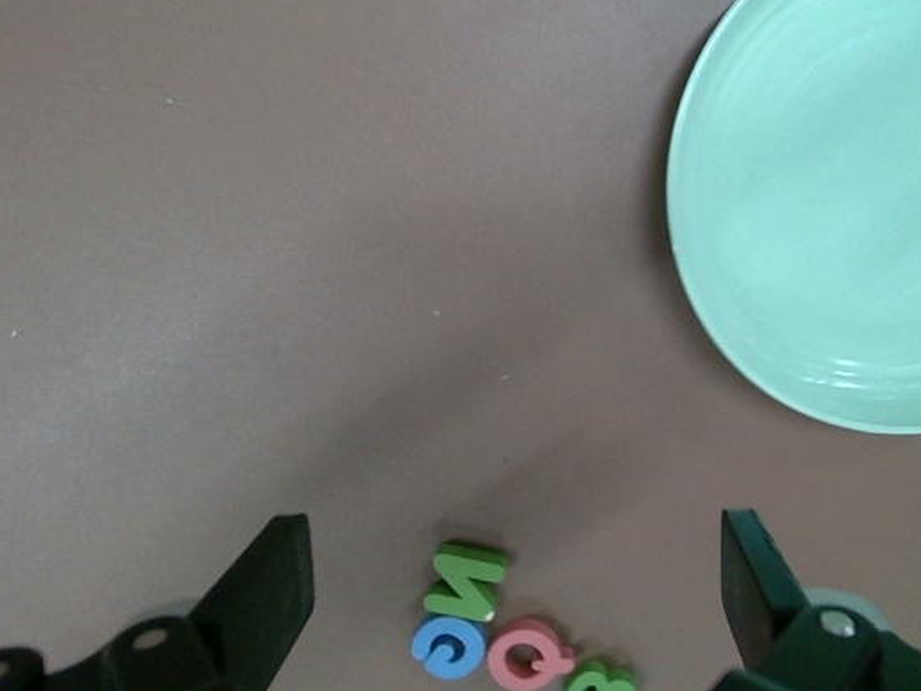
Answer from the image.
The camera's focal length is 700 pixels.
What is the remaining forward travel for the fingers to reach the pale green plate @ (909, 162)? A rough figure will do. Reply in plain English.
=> For the fingertips to be even with the pale green plate @ (909, 162), the arm must advance 123 millimeters.
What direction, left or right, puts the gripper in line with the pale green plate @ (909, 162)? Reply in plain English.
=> From the hand's current position, the pale green plate @ (909, 162) is to the right.
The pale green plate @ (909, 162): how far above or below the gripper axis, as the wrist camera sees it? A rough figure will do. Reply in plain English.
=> In the eye-in-hand camera, the up/down gap between the gripper's aim and the pale green plate @ (909, 162) is 89 millimeters up.
